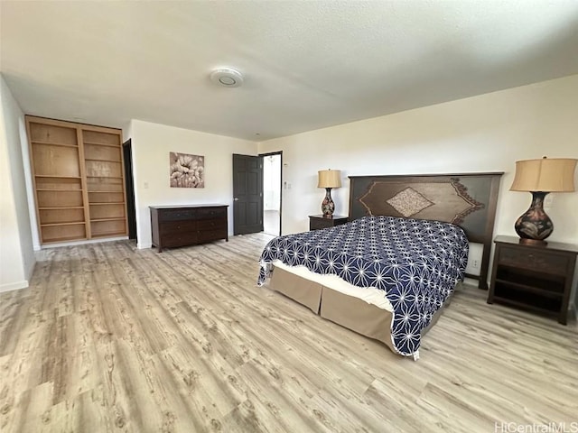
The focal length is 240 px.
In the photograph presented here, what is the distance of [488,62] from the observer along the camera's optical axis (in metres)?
2.09

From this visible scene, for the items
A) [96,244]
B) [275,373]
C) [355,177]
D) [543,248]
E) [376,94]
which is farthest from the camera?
[96,244]

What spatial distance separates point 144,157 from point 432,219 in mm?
4739

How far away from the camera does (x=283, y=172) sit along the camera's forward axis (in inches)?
211

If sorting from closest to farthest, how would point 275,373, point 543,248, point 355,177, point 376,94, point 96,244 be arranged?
point 275,373
point 543,248
point 376,94
point 355,177
point 96,244

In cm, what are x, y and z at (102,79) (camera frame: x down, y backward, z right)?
(-144, -253, -197)

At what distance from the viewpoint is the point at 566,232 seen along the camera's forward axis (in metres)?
2.40

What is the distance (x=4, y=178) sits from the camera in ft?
8.36

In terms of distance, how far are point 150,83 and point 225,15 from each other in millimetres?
1490

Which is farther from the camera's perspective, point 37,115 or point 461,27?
point 37,115

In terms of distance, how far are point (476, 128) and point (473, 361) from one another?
254 cm

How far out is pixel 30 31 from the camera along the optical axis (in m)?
1.76

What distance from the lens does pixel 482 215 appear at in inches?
111

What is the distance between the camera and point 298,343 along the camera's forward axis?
1855 mm

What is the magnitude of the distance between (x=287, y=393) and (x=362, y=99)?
10.2ft

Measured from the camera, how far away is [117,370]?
1.55 metres

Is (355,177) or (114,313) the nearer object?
(114,313)

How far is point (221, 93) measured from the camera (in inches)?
112

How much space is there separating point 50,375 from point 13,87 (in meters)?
3.30

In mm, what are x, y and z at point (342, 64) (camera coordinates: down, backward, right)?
(-1370, -2160, 484)

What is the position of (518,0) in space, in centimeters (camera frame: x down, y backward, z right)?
(-129, -143, 137)

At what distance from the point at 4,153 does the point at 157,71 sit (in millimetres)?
1877

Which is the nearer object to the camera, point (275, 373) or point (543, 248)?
point (275, 373)
